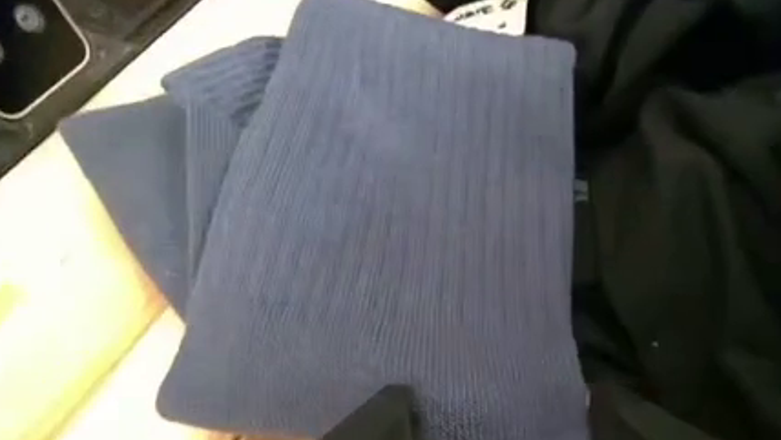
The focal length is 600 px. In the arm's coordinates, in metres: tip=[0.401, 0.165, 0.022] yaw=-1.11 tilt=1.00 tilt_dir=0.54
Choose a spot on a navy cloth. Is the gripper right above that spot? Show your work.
Navy cloth: pixel (336, 187)
Spot straight below the gripper: (514, 407)
Error right in the image ≈ -0.034 m
Error up in the image ≈ 0.045 m
Image right, in the arm's axes = (cos(yaw), sin(yaw)) = (cos(-1.11), sin(-1.11)) = (0.445, -0.896)
Image up, in the arm's axes = (-sin(yaw), cos(yaw)) = (0.896, 0.445)
Move = error right × image right + error up × image up = -0.034 × (0.445, -0.896) + 0.045 × (0.896, 0.445) = (0.025, 0.050) m
Goal = tip + move = (0.401, 0.165) + (0.025, 0.050) = (0.426, 0.215) m
Length of the move = √(0.025² + 0.050²) = 0.056 m
Lined up (within 0.02 m)? 0.056 ≥ 0.02, so no
